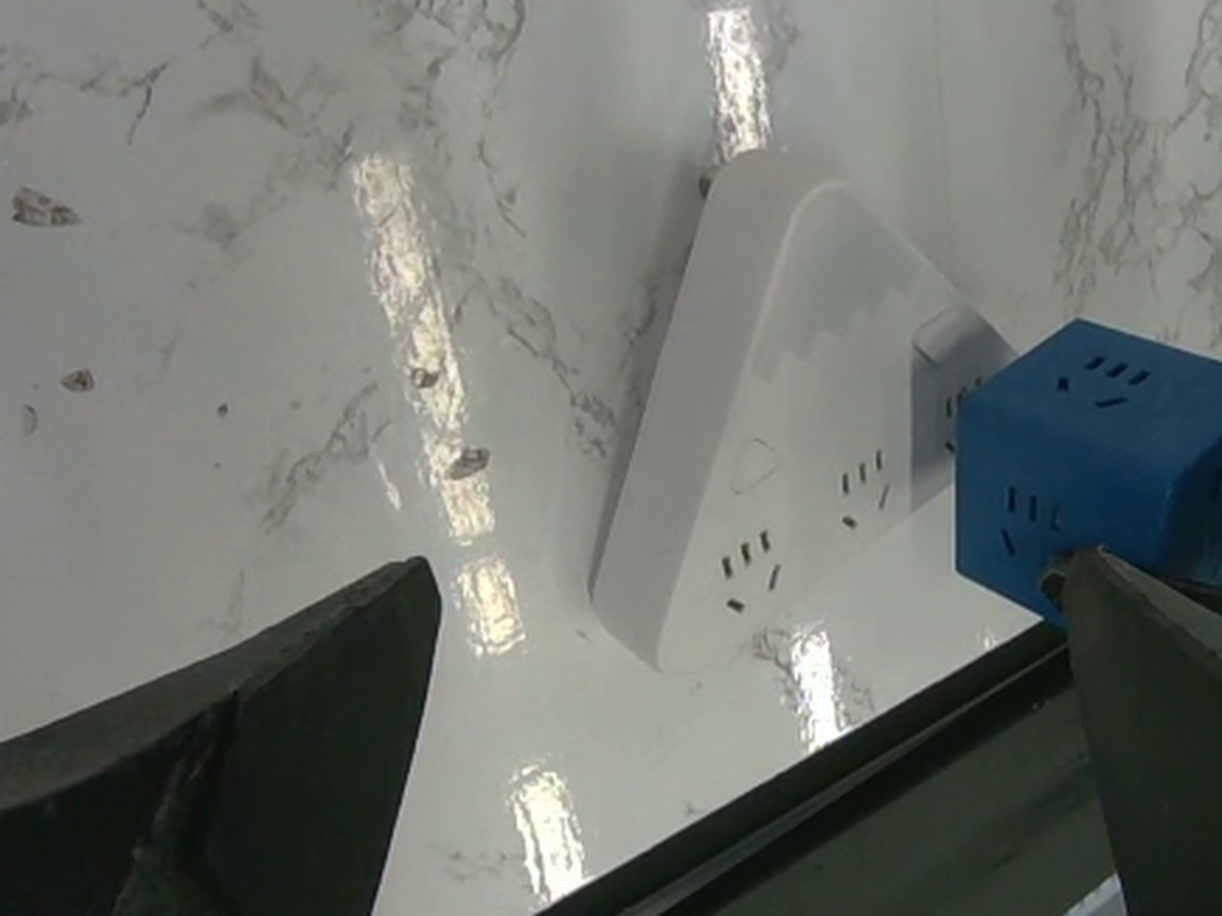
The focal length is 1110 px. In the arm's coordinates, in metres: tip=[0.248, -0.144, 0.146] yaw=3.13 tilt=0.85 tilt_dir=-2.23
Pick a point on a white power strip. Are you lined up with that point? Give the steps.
White power strip: pixel (818, 358)
Spot straight below the gripper: (417, 406)
Gap right in the image ≈ 0.088 m
Gap up in the image ≈ 0.008 m
Image right, in the arm's axes = (cos(yaw), sin(yaw)) = (cos(3.13), sin(3.13)) = (-1.000, 0.012)
Image up, in the arm's axes = (-sin(yaw), cos(yaw)) = (-0.012, -1.000)
Move = gap right × image right + gap up × image up = 0.088 × (-1.000, 0.012) + 0.008 × (-0.012, -1.000) = (-0.088, -0.007) m
Goal = tip + move = (0.248, -0.144) + (-0.088, -0.007) = (0.160, -0.151) m
Distance to move = √((-0.088)² + (-0.007)²) = 0.088 m
Lined up (within 0.02 m)? 0.088 ≥ 0.02, so no
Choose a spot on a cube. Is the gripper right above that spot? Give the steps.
Cube: pixel (1119, 442)
Spot straight below the gripper: (417, 406)
Gap right in the image ≈ 0.131 m
Gap up in the image ≈ -0.007 m
Image right, in the arm's axes = (cos(yaw), sin(yaw)) = (cos(3.13), sin(3.13)) = (-1.000, 0.012)
Image up, in the arm's axes = (-sin(yaw), cos(yaw)) = (-0.012, -1.000)
Move = gap right × image right + gap up × image up = 0.131 × (-1.000, 0.012) + (-0.007) × (-0.012, -1.000) = (-0.131, 0.009) m
Goal = tip + move = (0.248, -0.144) + (-0.131, 0.009) = (0.117, -0.135) m
Distance to move = √((-0.131)² + 0.009²) = 0.131 m
Lined up (within 0.02 m)? 0.131 ≥ 0.02, so no
